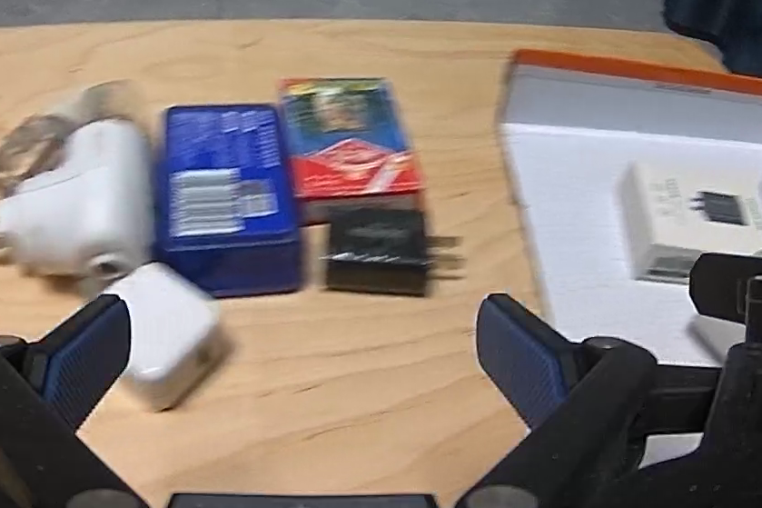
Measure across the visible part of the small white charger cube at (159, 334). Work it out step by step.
Physical size ~ 4.7 cm
Edges: (114, 284), (203, 382)
Size in the image = sqrt((203 - 114)**2 + (382 - 284)**2) = 132 px
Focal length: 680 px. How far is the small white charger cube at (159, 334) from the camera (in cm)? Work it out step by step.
Depth = focal length * physical size / size in the image = 680 * 4.7 / 132 = 24.2 cm
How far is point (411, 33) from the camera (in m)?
0.425
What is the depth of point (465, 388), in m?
0.243
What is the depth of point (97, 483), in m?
0.064
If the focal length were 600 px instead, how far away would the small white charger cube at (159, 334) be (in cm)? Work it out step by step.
Depth = focal length * physical size / size in the image = 600 * 4.7 / 132 = 21.4 cm
